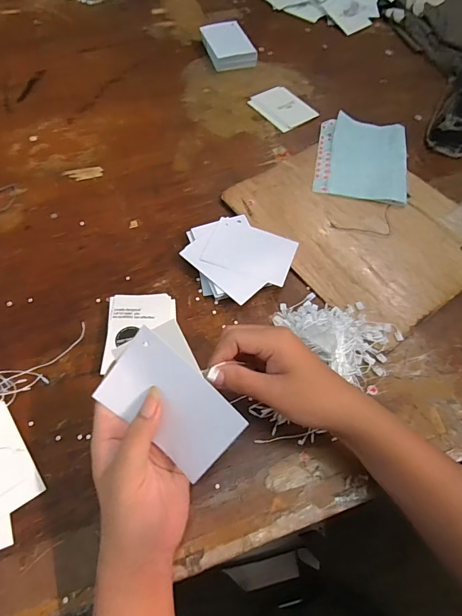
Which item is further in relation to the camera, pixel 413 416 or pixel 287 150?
pixel 287 150

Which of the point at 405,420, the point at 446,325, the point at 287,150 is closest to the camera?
the point at 405,420

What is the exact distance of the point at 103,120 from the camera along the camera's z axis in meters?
0.582

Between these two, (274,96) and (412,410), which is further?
(274,96)

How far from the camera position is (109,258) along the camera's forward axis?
1.526ft

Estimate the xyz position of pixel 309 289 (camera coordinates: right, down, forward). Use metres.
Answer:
(0.091, -0.021, 0.444)

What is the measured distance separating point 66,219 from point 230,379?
332mm

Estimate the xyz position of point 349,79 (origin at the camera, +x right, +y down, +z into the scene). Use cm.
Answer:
(20.0, -38.6, 64.7)

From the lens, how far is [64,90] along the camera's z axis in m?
0.621

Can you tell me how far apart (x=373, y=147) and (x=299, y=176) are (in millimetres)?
127

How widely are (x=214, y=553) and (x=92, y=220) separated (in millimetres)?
395

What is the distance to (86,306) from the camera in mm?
429

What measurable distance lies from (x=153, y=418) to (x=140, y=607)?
0.403 feet

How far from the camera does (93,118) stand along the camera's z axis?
588mm

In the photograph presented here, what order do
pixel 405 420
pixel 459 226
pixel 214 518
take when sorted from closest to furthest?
1. pixel 214 518
2. pixel 405 420
3. pixel 459 226

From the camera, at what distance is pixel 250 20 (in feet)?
2.403

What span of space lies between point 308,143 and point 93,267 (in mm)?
358

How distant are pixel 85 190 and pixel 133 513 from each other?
0.412 metres

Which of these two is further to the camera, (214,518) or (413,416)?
(413,416)

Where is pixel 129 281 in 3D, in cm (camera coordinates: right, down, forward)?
(-11.8, -3.1, 44.6)

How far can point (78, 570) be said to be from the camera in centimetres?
30.7

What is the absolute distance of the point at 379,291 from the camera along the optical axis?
1.447ft

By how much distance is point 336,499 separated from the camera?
1.112 ft
